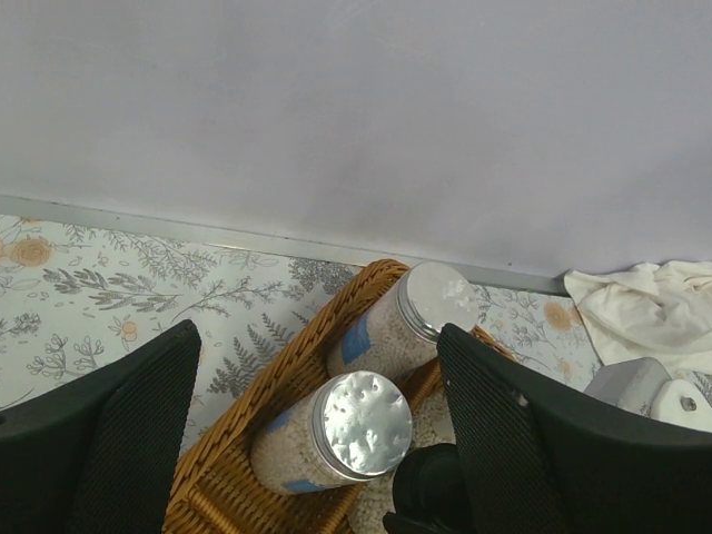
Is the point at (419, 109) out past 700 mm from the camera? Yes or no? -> no
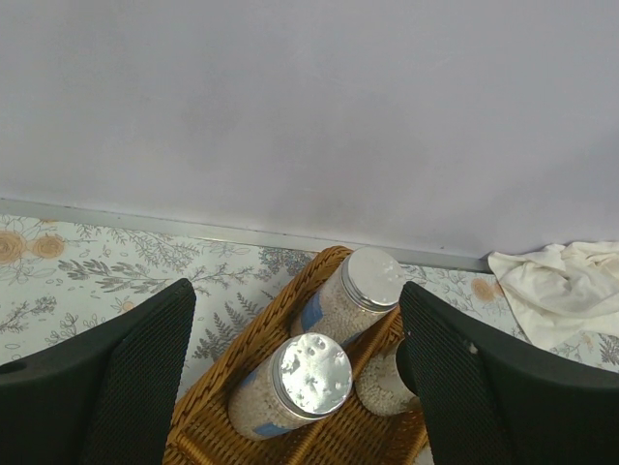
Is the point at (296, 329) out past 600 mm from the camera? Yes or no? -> no
